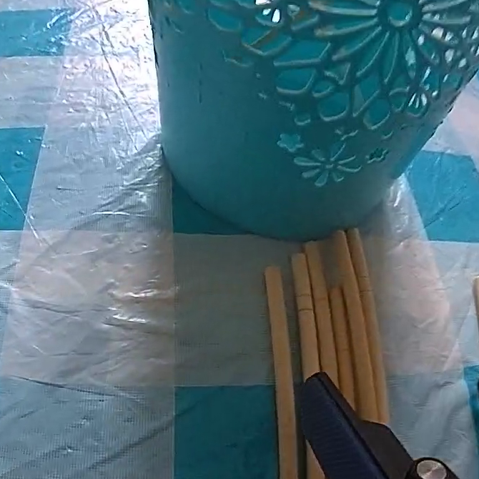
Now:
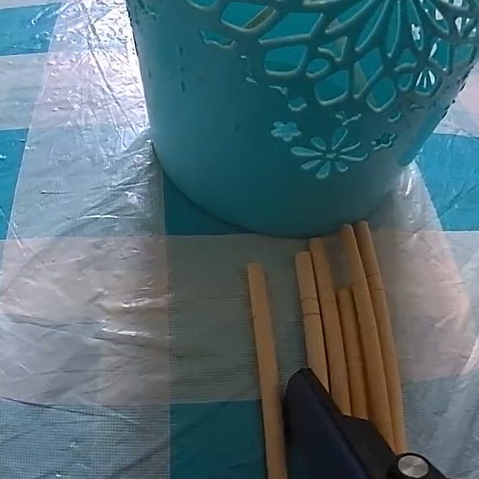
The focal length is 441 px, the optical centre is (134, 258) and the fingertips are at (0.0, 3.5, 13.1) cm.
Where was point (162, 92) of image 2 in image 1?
[179, 102]
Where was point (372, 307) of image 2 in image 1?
[361, 306]
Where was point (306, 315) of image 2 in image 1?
[300, 310]
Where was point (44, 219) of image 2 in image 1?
[59, 213]
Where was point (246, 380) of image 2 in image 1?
[243, 367]
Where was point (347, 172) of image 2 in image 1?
[342, 182]
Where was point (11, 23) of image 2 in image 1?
[28, 25]
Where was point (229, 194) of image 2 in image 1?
[234, 197]
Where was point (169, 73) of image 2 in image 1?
[188, 86]
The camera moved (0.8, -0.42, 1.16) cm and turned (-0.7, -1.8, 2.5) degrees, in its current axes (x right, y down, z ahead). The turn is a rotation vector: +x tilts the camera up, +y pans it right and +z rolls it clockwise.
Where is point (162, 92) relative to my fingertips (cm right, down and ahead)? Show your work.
In image 1: (179, 102)
Lens distortion: small
Corrected for the turn = (179, 102) rotated by (0.7, 1.8, -2.5) degrees = (186, 93)
Shift in x = 186 - 162 = 24 px
Pixels from centre = 186 - 134 = 52 px
Depth = (focal length * move right - pixels from centre * move ahead) / shift = (441 * 0.8 - 52 * 1.16) / 24 = (352.8 - 60.32) / 24 = 292.48 / 24 = 12.2 cm
Right of the camera ~ 0.8 cm
Down from the camera ~ -4.8 cm
Offset = (right, down, depth) - fingertips = (0.8, -4.8, 12.2) - (0.0, 3.5, 13.1) = (0.8, -8.3, -0.9) cm
Would the fingertips close on that exact spot? no
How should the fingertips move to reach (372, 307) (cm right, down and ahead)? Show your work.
In image 1: (361, 306)
Lens distortion: too large to triangulate
Depth by eye ~ 12.8 cm
Right of the camera ~ 7.8 cm
Down from the camera ~ 1.6 cm
Offset = (right, down, depth) - fingertips = (7.8, 1.6, 12.8) - (0.0, 3.5, 13.1) = (7.8, -1.9, -0.3) cm
Would the fingertips close on that exact spot? no
